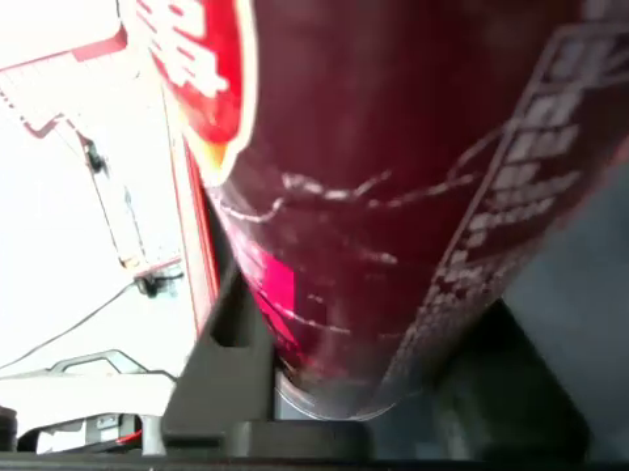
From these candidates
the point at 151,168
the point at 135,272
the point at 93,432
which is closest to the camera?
the point at 93,432

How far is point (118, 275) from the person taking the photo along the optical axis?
1178 millimetres

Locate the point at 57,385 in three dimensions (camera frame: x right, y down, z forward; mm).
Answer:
(-527, 308, 868)

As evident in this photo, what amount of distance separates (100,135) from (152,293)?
59.3 centimetres

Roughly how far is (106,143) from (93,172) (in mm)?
113

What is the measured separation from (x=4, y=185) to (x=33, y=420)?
808 millimetres

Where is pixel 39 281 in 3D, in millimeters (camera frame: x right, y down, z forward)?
(-761, 129, 1176)

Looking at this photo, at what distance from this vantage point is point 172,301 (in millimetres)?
1156

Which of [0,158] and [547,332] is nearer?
[547,332]

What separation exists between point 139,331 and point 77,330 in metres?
0.169

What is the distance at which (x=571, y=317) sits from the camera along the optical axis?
0.610 feet

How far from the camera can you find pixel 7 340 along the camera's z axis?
1.108 metres

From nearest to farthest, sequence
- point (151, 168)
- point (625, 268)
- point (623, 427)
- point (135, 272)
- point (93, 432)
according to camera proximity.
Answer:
point (623, 427) < point (625, 268) < point (93, 432) < point (135, 272) < point (151, 168)

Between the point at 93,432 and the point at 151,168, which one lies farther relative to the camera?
the point at 151,168

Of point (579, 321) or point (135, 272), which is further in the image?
point (135, 272)

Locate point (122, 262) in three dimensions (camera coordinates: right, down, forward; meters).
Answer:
(-0.513, 0.072, 1.138)

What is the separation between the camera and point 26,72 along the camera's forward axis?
2.041ft

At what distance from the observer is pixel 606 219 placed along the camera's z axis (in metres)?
0.210

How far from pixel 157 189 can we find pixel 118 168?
0.160 metres

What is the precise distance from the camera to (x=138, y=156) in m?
1.363

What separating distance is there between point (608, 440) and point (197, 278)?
0.188 meters

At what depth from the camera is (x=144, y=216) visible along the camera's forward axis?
1252mm

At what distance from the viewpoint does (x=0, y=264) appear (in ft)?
3.922
